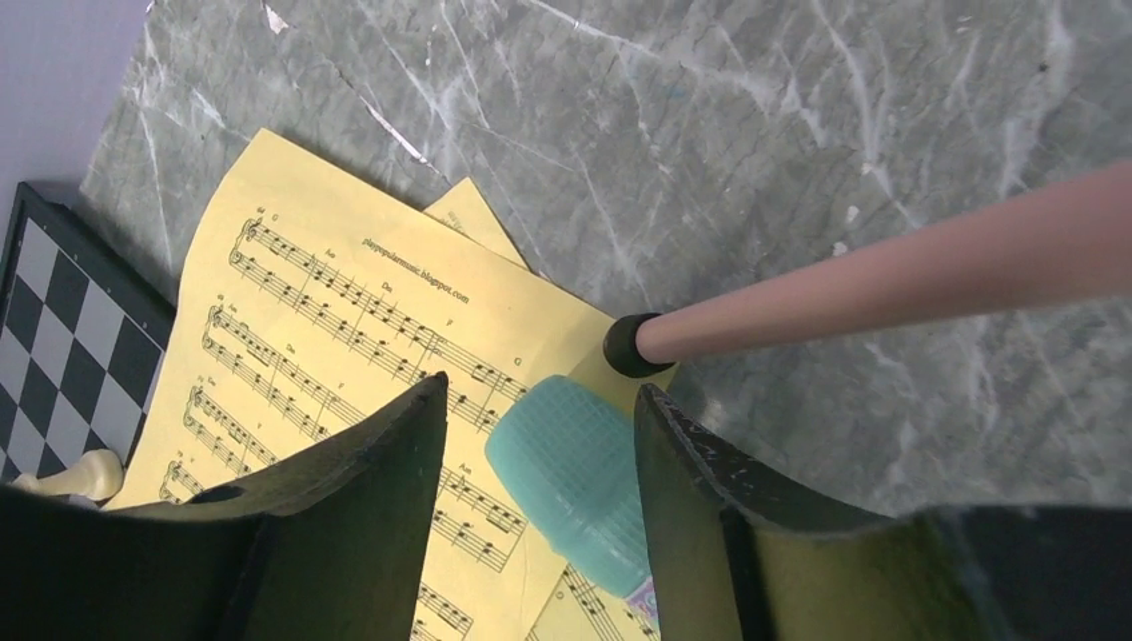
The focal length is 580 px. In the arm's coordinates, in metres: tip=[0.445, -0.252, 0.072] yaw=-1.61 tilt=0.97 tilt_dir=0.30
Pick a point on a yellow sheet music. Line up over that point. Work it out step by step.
Yellow sheet music: at (343, 299)
Going straight down, the gripper lands at: (595, 380)
Gap right in the image ≈ -0.108 m
Gap up in the image ≈ 0.027 m
Image right, in the arm's axes = (cos(yaw), sin(yaw)) = (cos(-1.61), sin(-1.61)) = (-0.039, -0.999)
Image up, in the arm's axes = (-sin(yaw), cos(yaw)) = (0.999, -0.039)
Move = gap right * image right + gap up * image up = -0.108 * (-0.039, -0.999) + 0.027 * (0.999, -0.039) = (0.031, 0.107) m
Goal = tip + move = (0.445, -0.252) + (0.031, 0.107) = (0.476, -0.145) m
Distance to move = sqrt(0.031^2 + 0.107^2) = 0.111 m
Lined up before the move (within 0.02 m)? 0.111 >= 0.02, so no
